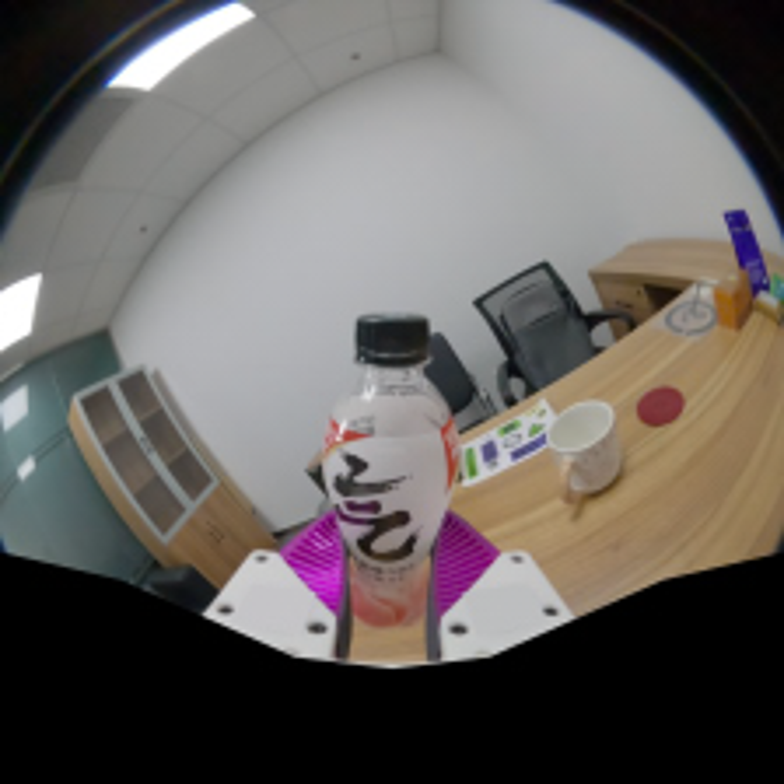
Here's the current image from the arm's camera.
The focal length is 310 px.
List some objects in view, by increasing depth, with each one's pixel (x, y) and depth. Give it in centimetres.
- white mug: [586, 449]; 26.9 cm
- white printed sheet: [523, 439]; 49.9 cm
- wooden cabinet: [631, 299]; 87.9 cm
- black office chair: [183, 586]; 105.5 cm
- black office chair: [544, 334]; 107.4 cm
- black office chair: [470, 407]; 171.2 cm

